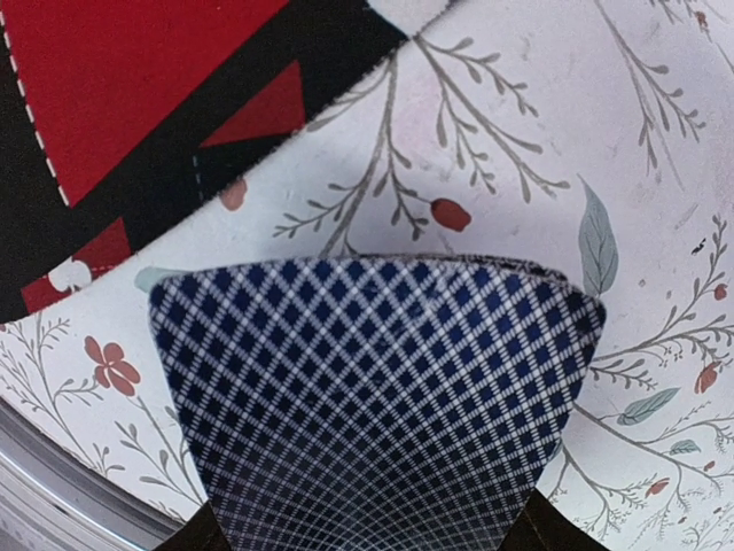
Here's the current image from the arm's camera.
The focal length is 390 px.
- Hey, which is nearer the camera, the spot at column 564, row 110 or the spot at column 639, row 529?
- The spot at column 564, row 110 is the nearer one.
- distance camera the spot at column 631, row 313
[millimeters]
- Close to 82 millimeters.
- What is the distance between the camera and the spot at column 574, row 503 (millimeters)?
- About 110 millimeters from the camera.
